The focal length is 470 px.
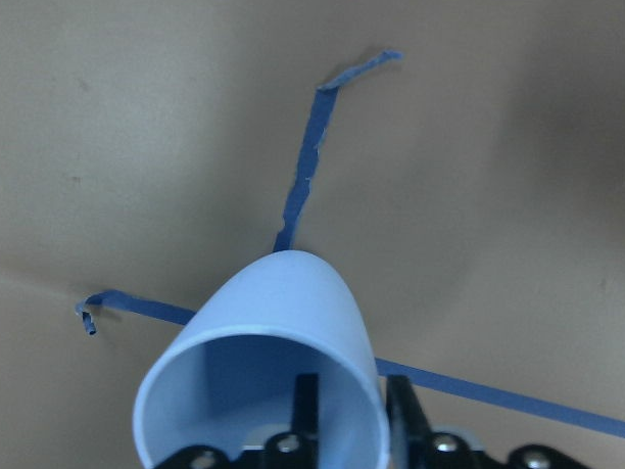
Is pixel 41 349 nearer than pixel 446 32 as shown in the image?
No

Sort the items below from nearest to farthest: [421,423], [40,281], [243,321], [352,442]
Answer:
[421,423] < [243,321] < [352,442] < [40,281]

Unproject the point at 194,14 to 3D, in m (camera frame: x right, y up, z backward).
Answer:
(-0.053, 0.098, -0.212)

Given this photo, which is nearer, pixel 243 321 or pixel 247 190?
pixel 243 321

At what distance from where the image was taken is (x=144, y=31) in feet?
0.704

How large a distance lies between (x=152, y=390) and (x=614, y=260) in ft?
0.728

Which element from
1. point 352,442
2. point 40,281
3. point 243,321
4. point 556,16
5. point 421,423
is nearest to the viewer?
point 421,423

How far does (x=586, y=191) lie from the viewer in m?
0.227

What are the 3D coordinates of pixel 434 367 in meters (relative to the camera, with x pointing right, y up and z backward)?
(0.066, -0.072, -0.255)

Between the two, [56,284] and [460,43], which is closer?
[460,43]

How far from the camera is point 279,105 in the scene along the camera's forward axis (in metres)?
0.221

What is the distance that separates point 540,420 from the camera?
26.2 centimetres

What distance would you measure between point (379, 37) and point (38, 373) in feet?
0.830

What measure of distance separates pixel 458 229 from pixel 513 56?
0.082 m

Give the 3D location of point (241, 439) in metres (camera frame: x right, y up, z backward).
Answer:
(-0.028, -0.082, -0.189)

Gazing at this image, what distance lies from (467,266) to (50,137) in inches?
8.44

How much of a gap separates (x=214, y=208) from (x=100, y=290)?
7.7 centimetres

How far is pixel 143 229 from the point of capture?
0.787 feet

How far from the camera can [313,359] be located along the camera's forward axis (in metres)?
0.229

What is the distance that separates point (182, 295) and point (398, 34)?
0.166 metres

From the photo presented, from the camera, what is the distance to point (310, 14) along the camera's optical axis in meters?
0.210

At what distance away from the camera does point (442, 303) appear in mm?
245

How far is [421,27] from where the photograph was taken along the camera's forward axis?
0.688ft
